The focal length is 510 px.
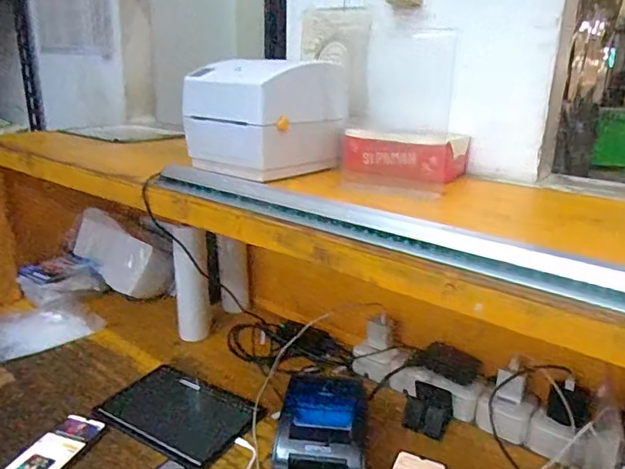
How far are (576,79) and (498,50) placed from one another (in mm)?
1796

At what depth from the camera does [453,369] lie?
88.9cm

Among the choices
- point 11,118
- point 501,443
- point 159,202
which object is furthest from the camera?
point 11,118

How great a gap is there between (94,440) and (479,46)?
0.85 m

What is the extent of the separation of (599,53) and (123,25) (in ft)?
7.23

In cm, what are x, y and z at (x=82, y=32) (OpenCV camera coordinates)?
(-63.8, -56.3, 141.6)

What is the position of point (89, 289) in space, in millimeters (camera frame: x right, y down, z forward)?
(-525, 130, 1197)

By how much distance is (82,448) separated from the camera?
761mm

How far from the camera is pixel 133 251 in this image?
3.799 feet

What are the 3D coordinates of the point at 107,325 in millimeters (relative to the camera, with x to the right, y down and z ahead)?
(-463, 205, 1151)

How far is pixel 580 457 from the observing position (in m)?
0.72

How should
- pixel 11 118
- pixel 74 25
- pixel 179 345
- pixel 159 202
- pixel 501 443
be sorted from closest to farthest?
1. pixel 159 202
2. pixel 501 443
3. pixel 179 345
4. pixel 74 25
5. pixel 11 118

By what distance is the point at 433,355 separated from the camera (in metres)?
0.91

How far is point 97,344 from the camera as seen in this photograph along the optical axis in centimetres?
106.2

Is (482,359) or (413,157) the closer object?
(413,157)

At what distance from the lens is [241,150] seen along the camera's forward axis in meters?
0.73

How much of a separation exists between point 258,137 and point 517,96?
15.86 inches

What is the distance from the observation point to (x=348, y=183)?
0.75 m

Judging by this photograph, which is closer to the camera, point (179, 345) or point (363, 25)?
point (363, 25)

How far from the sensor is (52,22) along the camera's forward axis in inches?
57.73

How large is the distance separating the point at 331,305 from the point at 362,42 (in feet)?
1.66

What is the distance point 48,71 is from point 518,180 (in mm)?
1401

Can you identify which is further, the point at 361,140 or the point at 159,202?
the point at 361,140
